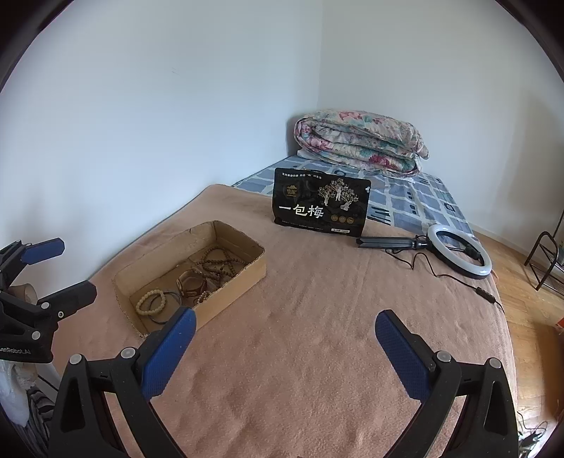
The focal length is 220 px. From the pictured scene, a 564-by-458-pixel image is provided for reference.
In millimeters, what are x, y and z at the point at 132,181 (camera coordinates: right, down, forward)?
(-388, -162, 442)

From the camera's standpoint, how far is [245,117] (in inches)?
30.07

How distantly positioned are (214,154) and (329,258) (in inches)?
21.28

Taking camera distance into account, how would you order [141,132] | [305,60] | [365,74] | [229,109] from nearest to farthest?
[141,132]
[229,109]
[305,60]
[365,74]

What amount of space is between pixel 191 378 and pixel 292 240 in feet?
1.211

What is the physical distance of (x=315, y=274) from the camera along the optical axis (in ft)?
1.405

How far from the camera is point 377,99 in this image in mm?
1172

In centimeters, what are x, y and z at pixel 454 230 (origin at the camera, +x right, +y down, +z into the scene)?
(59.5, -5.0, 58.5)

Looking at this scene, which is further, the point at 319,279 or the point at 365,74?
the point at 365,74

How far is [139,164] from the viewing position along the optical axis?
443 millimetres

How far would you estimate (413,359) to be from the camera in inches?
2.68

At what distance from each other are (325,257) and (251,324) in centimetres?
22.6

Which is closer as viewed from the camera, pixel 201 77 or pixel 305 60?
pixel 201 77

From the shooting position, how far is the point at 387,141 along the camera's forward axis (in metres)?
0.932

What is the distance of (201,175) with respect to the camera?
0.673m

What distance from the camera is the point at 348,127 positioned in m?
0.972

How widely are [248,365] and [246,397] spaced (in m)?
0.051

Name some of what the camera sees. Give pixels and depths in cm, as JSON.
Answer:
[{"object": "box", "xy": [232, 292], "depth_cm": 34.4}]
